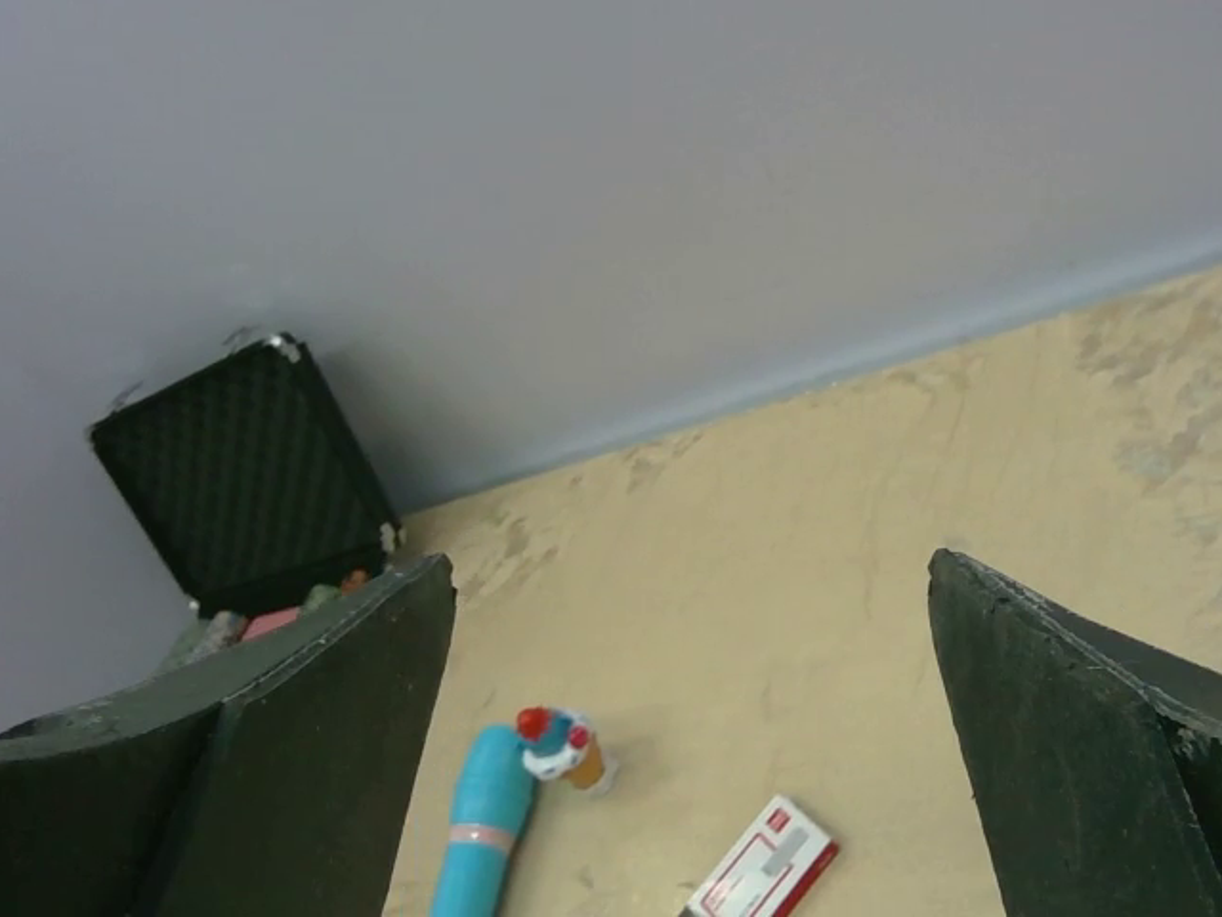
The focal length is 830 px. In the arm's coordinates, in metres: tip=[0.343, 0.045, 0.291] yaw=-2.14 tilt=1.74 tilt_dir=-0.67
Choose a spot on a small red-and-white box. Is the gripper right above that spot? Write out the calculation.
Small red-and-white box: at (781, 854)
Where the gripper would land: below the picture
Offset right in the picture ≈ -0.095 m
Offset up in the picture ≈ 0.106 m
Picture right, in the arm's axes = (cos(yaw), sin(yaw)) = (cos(-2.14), sin(-2.14)) = (-0.539, -0.842)
Picture up, in the arm's axes = (-sin(yaw), cos(yaw)) = (0.842, -0.539)
Move = offset right × picture right + offset up × picture up = -0.095 × (-0.539, -0.842) + 0.106 × (0.842, -0.539) = (0.140, 0.023) m
Target = tip + move = (0.343, 0.045) + (0.140, 0.023) = (0.483, 0.068) m
Length of the move = √(0.140² + 0.023²) = 0.142 m
Lined up (within 0.02 m)? 0.142 ≥ 0.02, so no
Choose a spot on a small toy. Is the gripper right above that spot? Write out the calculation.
Small toy: at (562, 753)
Where the gripper would land: below the picture
Offset right in the picture ≈ -0.198 m
Offset up in the picture ≈ 0.170 m
Picture right, in the arm's axes = (cos(yaw), sin(yaw)) = (cos(-2.14), sin(-2.14)) = (-0.539, -0.842)
Picture up, in the arm's axes = (-sin(yaw), cos(yaw)) = (0.842, -0.539)
Move = offset right × picture right + offset up × picture up = -0.198 × (-0.539, -0.842) + 0.170 × (0.842, -0.539) = (0.250, 0.075) m
Target = tip + move = (0.343, 0.045) + (0.250, 0.075) = (0.593, 0.120) m
Length of the move = √(0.250² + 0.075²) = 0.261 m
Lined up (within 0.02 m)? 0.261 ≥ 0.02, so no
